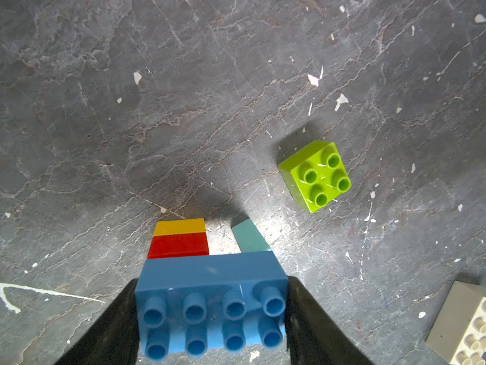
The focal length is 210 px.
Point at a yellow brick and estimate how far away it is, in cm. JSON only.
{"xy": [182, 226], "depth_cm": 12.2}
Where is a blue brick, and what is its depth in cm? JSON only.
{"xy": [225, 284], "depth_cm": 7.8}
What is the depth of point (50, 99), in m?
0.113
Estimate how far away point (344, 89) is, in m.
0.135
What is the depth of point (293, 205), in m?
0.147
